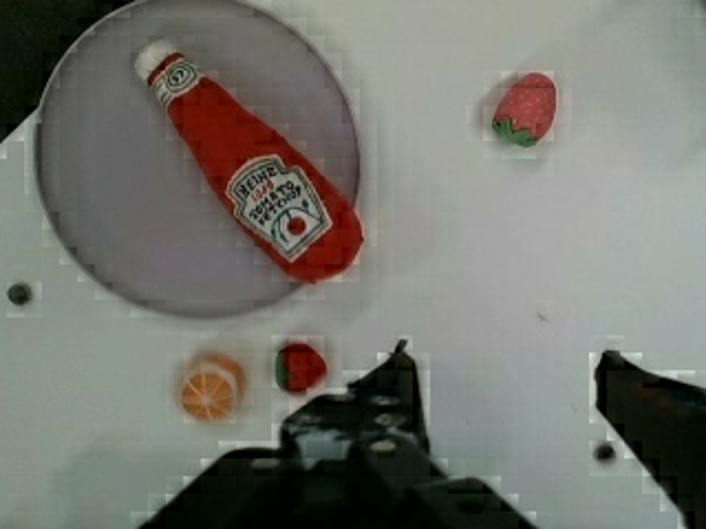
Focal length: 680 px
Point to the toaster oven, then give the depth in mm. no toaster oven visible
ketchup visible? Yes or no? yes
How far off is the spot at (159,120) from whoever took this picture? 535 mm
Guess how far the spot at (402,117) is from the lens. 553 mm
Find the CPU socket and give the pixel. not in this picture
